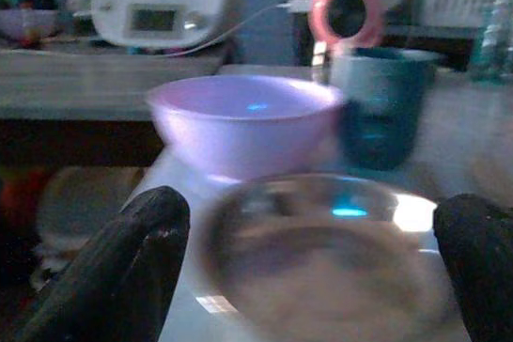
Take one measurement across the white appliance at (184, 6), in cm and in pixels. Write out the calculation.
Physical size: about 31.1 cm
Opposite edges: (91, 6), (238, 6)
Size in pixels = 238 - 91 = 147 px
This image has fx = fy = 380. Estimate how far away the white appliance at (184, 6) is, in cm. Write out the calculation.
Depth = focal length * physical size / size in pixels = 380 * 31.1 / 147 = 80.4 cm
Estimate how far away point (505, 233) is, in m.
0.073
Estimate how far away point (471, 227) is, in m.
0.081
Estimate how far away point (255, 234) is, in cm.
21.0
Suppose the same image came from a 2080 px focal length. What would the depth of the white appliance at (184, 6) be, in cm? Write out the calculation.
Depth = focal length * physical size / size in pixels = 2080 * 31.1 / 147 = 440.1 cm
